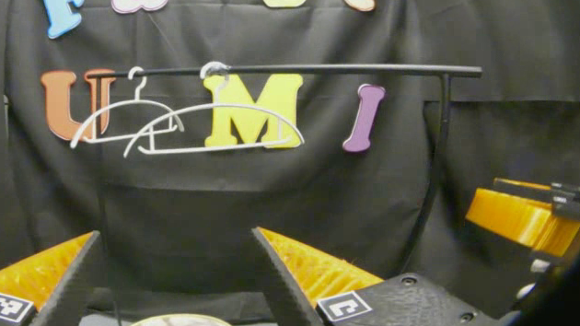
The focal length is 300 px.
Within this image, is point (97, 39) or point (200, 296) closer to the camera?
point (97, 39)

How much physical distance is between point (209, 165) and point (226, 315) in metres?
0.822

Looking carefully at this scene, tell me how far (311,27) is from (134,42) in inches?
23.68

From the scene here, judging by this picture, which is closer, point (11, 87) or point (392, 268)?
point (11, 87)

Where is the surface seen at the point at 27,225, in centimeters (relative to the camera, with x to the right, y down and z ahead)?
(-101.8, 36.6, 83.6)

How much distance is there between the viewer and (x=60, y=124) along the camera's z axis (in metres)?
0.765

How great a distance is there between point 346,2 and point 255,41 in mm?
377

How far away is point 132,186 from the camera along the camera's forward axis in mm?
890

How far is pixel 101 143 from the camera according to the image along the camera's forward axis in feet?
2.698

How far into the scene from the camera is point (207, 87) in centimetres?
87.2

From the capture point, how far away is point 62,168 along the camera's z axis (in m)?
0.813

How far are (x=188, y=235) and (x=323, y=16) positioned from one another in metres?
0.982

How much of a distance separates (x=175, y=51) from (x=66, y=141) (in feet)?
1.750

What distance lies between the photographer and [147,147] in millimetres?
875

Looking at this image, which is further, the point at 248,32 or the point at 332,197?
the point at 332,197

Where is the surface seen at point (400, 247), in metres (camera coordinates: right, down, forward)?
(0.468, 0.383, 1.080)

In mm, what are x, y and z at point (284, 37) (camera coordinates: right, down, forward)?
(3, -452, 882)

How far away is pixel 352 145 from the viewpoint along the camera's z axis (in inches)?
39.68

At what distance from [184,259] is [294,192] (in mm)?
493

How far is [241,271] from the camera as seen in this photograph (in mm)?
1113

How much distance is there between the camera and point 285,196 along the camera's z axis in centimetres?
103.4
